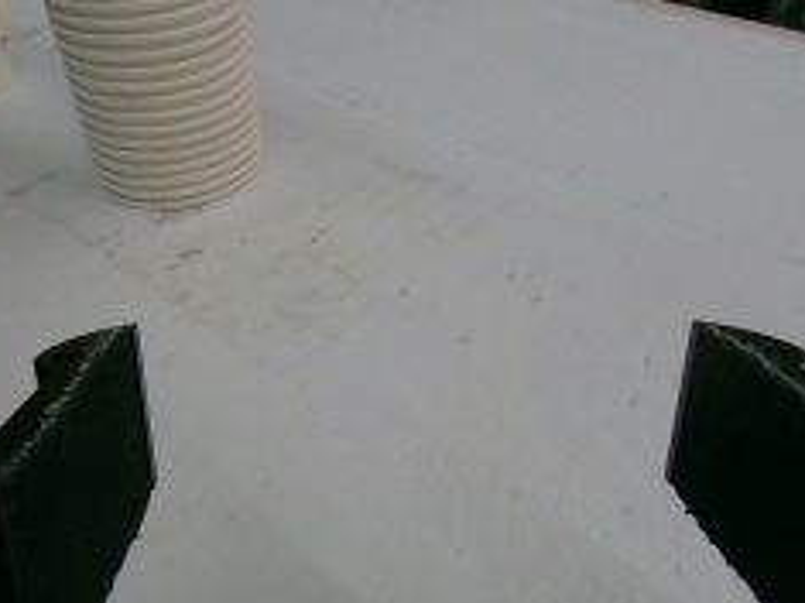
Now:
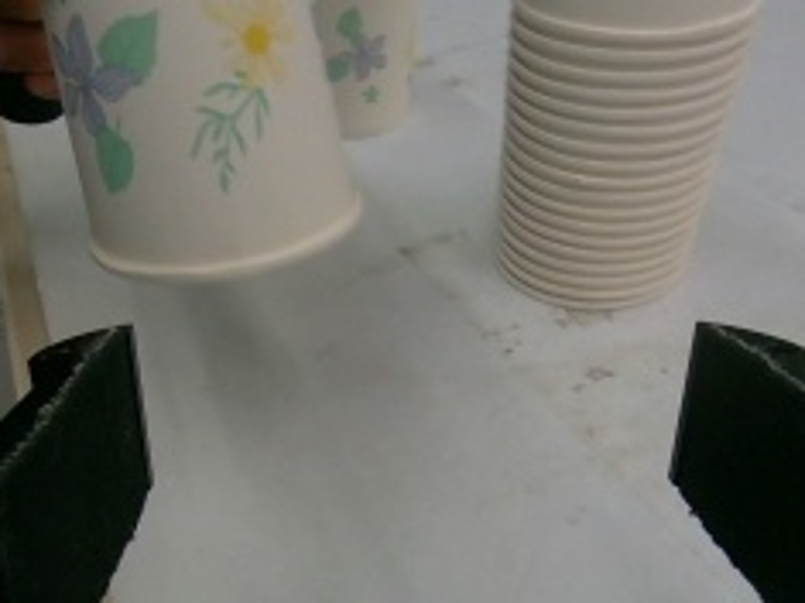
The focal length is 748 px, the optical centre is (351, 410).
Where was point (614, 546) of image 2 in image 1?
[200, 373]
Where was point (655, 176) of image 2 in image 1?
[190, 76]
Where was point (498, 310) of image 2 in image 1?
[102, 223]
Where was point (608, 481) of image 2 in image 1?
[195, 329]
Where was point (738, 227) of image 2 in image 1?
[305, 126]
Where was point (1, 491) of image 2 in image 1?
on the gripper
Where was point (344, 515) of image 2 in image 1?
out of view
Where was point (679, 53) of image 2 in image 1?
out of view
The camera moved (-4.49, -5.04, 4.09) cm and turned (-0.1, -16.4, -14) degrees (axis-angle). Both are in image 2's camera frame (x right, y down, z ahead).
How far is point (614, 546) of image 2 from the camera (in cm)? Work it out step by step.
Same point in image 1: (200, 373)
Lens distortion: small
Corrected for the turn = (200, 373) rotated by (0.1, 16.4, 14) degrees = (428, 363)
Parallax in x = 428 - 614 = -186 px
Pixels from centre = 428 - 351 = 77 px
Depth = (focal length * move right - pixels from centre * move ahead) / parallax = (748 * (-4.49) - 77 * 4.09) / (-186) = (-3358.52 - 314.93) / (-186) = -3673.45 / (-186) = 19.7 cm
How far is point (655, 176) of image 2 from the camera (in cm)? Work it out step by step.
Same point in image 1: (190, 76)
Lens distortion: small
Corrected for the turn = (190, 76) rotated by (0.1, 16.4, 14) degrees = (490, 73)
Parallax in x = 490 - 655 = -165 px
Pixels from centre = 490 - 351 = 139 px
Depth = (focal length * move right - pixels from centre * move ahead) / parallax = (748 * (-4.49) - 139 * 4.09) / (-165) = (-3358.52 - 568.51) / (-165) = -3927.03 / (-165) = 23.8 cm
